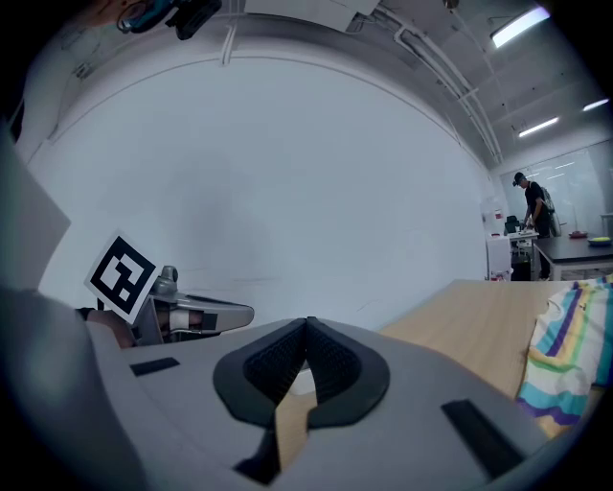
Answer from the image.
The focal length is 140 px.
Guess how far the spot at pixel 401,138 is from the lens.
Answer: 62.5cm.
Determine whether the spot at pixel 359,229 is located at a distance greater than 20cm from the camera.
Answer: Yes.
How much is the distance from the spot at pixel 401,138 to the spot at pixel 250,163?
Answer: 82.6cm.
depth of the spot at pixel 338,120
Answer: 50.3cm.
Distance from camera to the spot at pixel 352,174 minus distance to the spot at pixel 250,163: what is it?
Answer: 9.6cm.
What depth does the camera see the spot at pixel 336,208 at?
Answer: 45.0cm.
